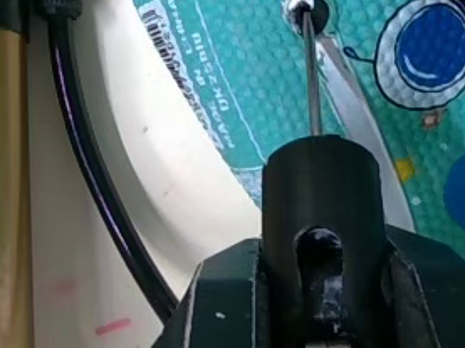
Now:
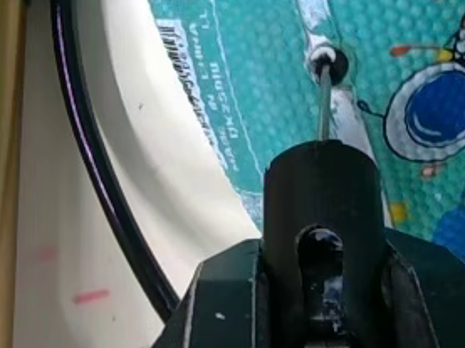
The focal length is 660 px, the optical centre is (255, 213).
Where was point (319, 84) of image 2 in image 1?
[302, 35]
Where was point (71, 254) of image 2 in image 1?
[90, 283]
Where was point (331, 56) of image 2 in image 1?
[309, 3]
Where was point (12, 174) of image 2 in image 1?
[22, 202]
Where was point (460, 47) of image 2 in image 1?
out of view
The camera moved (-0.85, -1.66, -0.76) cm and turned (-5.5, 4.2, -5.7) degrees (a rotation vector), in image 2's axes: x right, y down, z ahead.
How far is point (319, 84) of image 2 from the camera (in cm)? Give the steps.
Same point in image 1: (302, 35)
Lens distortion: small
With the camera's turn undone = (302, 35) rotated by (5.5, -4.2, 5.7) degrees = (275, -31)
Parallax in y = -31 − 84 = -115 px
Pixels from centre = -31 − 213 = -244 px
Depth = (focal length × move down − pixels from centre × move ahead) ÷ parallax = (660 × (-1.66) − (-244) × (-0.76)) ÷ (-115) = (-1095.6 − 185.44) ÷ (-115) = -1281.04 ÷ (-115) = 11.1 cm
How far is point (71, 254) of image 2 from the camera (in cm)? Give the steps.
Same point in image 1: (90, 283)
Lens distortion: small
With the camera's turn undone = (90, 283) rotated by (5.5, -4.2, 5.7) degrees = (35, 201)
Parallax in y = 201 − 254 = -53 px
Pixels from centre = 201 − 213 = -12 px
Depth = (focal length × move down − pixels from centre × move ahead) ÷ parallax = (660 × (-1.66) − (-12) × (-0.76)) ÷ (-53) = (-1095.6 − 9.12) ÷ (-53) = -1104.72 ÷ (-53) = 20.8 cm
